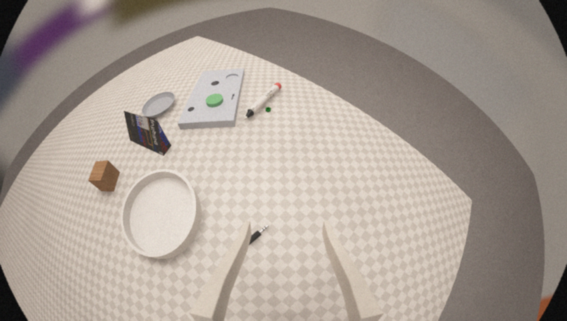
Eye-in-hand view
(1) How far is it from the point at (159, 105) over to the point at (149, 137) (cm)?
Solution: 12.4
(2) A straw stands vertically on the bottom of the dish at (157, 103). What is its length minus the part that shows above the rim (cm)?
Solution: 1.0
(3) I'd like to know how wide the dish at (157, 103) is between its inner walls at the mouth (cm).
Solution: 8.0
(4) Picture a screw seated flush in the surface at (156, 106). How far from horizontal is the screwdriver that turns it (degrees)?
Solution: 90
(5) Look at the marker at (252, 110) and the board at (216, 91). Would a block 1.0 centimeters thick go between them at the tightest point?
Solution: Yes.
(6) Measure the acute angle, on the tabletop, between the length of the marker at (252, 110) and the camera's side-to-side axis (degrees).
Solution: 63
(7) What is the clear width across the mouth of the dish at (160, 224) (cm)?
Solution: 11.4
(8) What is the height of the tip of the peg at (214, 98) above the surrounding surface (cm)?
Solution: 0.8
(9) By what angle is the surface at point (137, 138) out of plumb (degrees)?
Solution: 22
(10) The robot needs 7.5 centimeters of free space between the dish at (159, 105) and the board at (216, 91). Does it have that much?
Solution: No.
